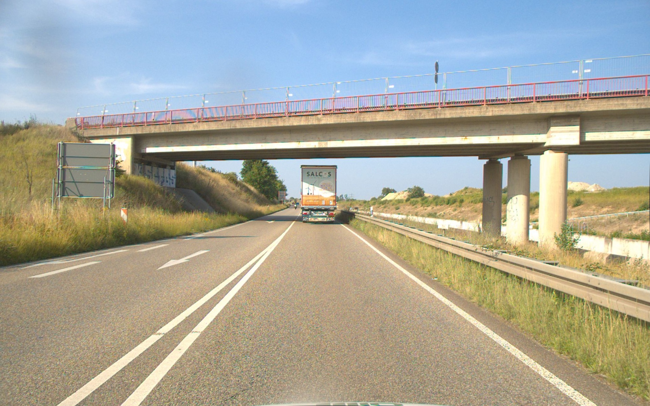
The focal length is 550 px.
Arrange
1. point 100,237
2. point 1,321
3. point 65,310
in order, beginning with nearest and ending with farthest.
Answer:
point 1,321
point 65,310
point 100,237

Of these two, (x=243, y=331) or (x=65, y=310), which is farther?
(x=65, y=310)

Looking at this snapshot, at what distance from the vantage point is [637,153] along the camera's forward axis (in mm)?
35509

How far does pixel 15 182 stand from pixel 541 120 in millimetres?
31341

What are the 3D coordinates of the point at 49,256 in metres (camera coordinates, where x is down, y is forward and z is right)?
(1.51, 15.16, -7.78)

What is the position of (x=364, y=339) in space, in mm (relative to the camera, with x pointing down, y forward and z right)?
(1531, 6290, 390)

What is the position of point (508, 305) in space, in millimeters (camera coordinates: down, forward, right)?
(1411, 7668, 2497)

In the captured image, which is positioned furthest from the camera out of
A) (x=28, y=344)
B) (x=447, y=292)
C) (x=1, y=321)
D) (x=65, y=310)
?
(x=447, y=292)

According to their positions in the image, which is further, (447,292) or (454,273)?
(454,273)

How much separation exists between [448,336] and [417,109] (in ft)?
85.1

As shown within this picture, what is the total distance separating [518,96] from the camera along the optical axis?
2855 centimetres

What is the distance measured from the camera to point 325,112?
33.8 m

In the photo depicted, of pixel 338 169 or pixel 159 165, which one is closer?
pixel 338 169

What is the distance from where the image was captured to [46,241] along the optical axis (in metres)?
15.5

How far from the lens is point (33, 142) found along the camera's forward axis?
39.8m

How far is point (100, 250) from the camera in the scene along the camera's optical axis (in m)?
17.9

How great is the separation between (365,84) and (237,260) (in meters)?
20.7

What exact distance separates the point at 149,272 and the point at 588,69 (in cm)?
2400

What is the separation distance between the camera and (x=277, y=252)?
1694cm

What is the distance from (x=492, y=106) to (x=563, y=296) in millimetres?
22227

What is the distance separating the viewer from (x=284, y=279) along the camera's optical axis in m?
11.1

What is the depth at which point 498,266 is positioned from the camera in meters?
9.58

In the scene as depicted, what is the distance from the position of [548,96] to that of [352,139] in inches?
471
